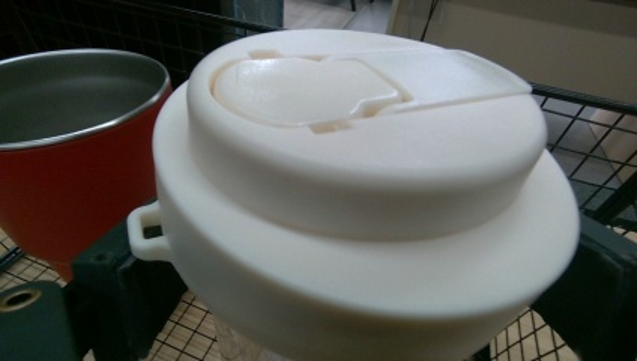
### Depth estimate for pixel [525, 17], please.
around 115.6 centimeters

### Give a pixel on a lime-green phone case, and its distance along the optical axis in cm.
I can't see the lime-green phone case here.

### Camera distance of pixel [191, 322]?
around 20.2 centimeters

